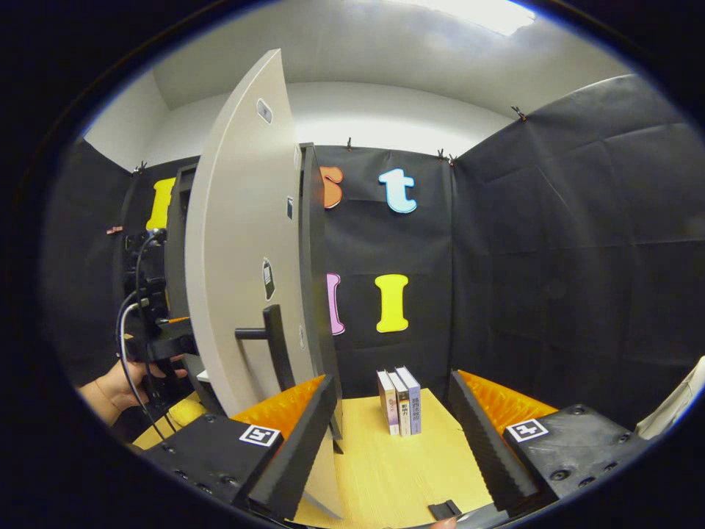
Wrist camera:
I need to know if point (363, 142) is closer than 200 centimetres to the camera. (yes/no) yes
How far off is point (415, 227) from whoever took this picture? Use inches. approx. 42.1 inches
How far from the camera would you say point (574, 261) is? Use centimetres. approx. 44.7 centimetres
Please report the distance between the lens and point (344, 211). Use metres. approx. 1.016 metres
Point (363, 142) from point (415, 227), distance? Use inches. approx. 24.7 inches
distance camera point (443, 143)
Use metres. approx. 1.202 metres
